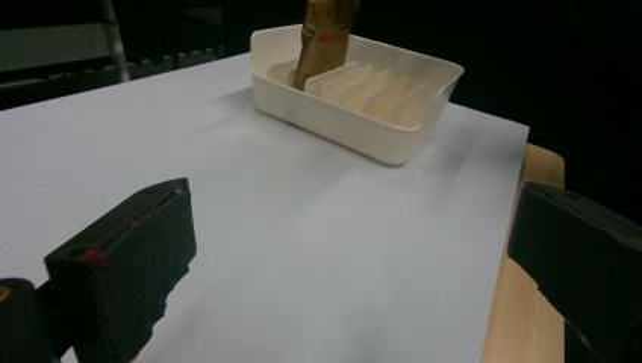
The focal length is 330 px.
Q: how far away is pixel 202,106 from the camera in this shot
Report lengths in m. Return JSON.
A: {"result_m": 0.421}
Q: For pixel 241,71 and pixel 93,37, whose distance to the camera is larger? Return JSON.
A: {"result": "pixel 93,37"}
Q: In this photo, does pixel 106,71 lie less than 1 meter from the point the shot was taken from? Return JSON.
A: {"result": false}
